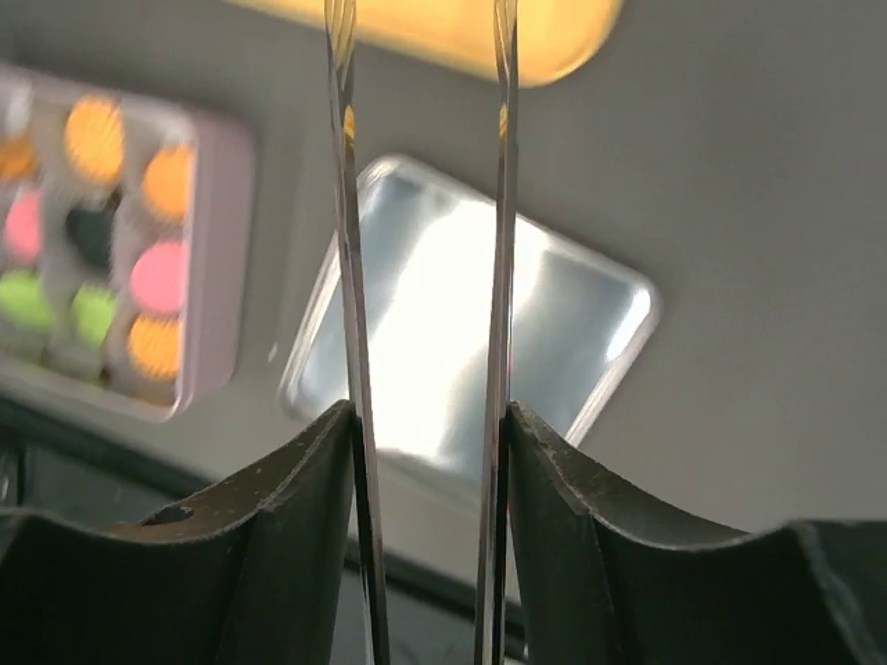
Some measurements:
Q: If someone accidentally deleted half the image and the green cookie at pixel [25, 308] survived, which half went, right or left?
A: right
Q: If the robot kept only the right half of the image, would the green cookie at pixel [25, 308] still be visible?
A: no
